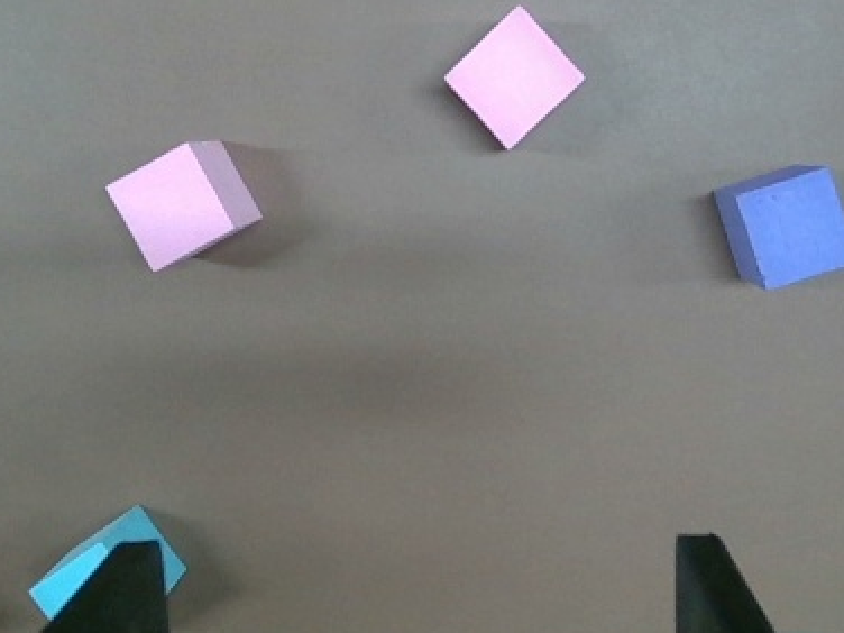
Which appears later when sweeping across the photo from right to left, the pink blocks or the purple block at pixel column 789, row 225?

the pink blocks

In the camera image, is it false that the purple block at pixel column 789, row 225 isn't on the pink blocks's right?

yes

